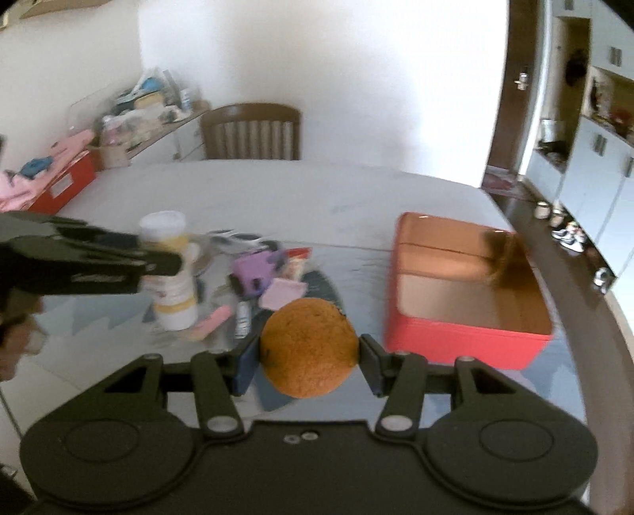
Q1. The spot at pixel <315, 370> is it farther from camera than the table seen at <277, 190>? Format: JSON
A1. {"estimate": false}

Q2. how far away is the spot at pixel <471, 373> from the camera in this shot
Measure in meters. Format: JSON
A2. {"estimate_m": 0.079}

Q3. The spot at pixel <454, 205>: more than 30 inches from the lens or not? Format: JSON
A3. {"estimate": false}

